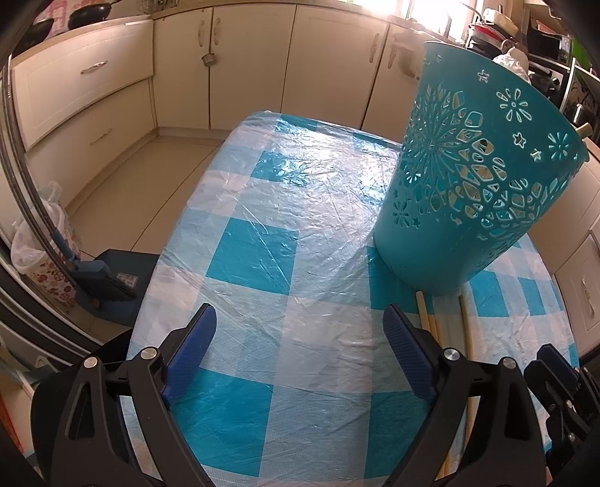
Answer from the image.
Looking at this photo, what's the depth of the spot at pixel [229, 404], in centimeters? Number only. 9.3
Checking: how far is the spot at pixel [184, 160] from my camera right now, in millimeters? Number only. 946
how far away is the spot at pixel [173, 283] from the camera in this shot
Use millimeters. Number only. 130
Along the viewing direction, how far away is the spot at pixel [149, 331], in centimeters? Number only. 10.7
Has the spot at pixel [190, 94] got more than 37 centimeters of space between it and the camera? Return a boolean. True
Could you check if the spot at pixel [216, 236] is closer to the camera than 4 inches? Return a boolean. False
